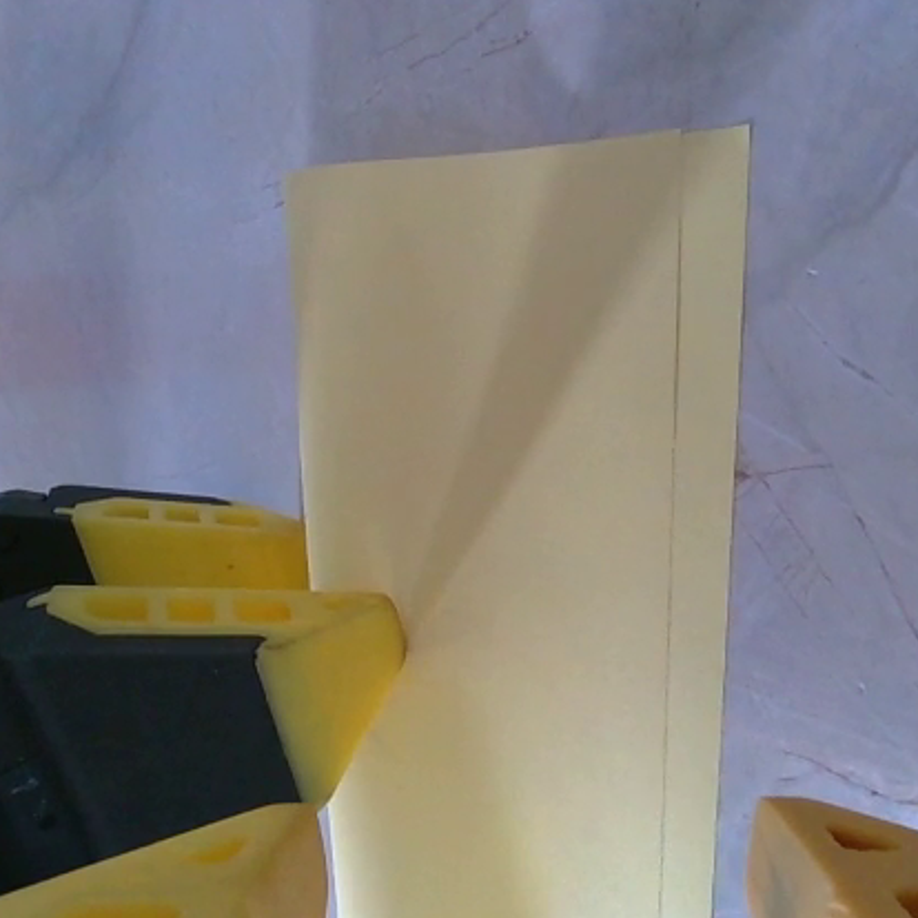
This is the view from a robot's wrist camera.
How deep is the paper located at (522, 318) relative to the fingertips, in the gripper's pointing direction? 0.087 meters
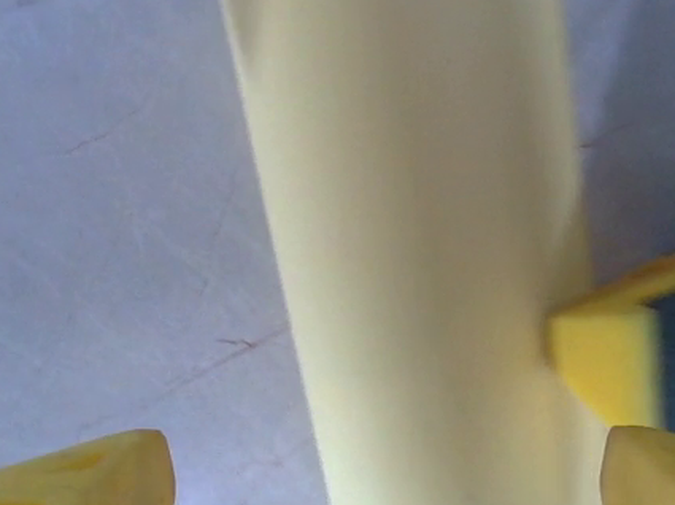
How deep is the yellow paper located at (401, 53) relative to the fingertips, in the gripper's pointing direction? 0.073 meters
